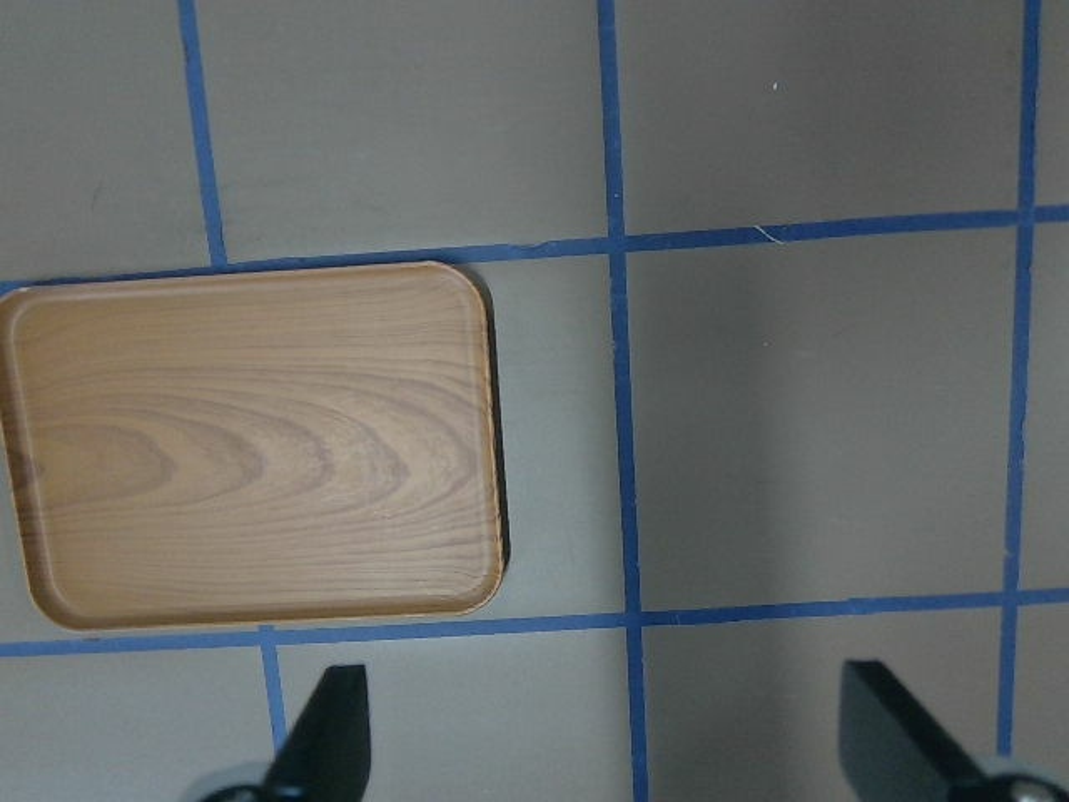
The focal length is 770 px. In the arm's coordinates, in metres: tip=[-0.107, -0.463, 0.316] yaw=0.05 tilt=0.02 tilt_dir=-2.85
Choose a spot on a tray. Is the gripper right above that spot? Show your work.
Tray: pixel (254, 446)
Going straight down, the gripper lands at: (572, 433)
Offset right in the image ≈ -0.201 m
Offset up in the image ≈ -0.005 m
Image right, in the arm's axes = (cos(yaw), sin(yaw)) = (cos(0.05), sin(0.05)) = (0.999, 0.050)
Image up, in the arm's axes = (-sin(yaw), cos(yaw)) = (-0.050, 0.999)
Move = offset right × image right + offset up × image up = -0.201 × (0.999, 0.050) + (-0.005) × (-0.050, 0.999) = (-0.201, -0.015) m
New position = tip + move = (-0.107, -0.463) + (-0.201, -0.015) = (-0.308, -0.478) m
Distance to move = √((-0.201)² + (-0.015)²) = 0.202 m
Lined up (within 0.02 m)? 0.202 ≥ 0.02, so no
